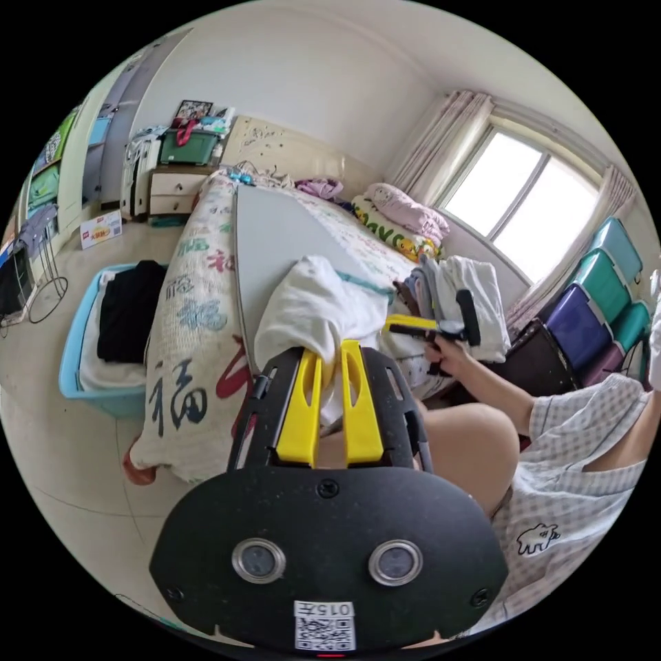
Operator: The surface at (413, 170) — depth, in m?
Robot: Roughly 1.650 m.
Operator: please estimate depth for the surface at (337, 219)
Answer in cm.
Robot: Roughly 128.3 cm.
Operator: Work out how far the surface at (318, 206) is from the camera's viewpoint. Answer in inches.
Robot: Roughly 53.9 in.
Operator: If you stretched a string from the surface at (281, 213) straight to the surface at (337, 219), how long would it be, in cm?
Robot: Roughly 62.0 cm.
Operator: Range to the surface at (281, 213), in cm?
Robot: Roughly 80.6 cm.
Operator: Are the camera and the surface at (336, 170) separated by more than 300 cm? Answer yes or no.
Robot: No.
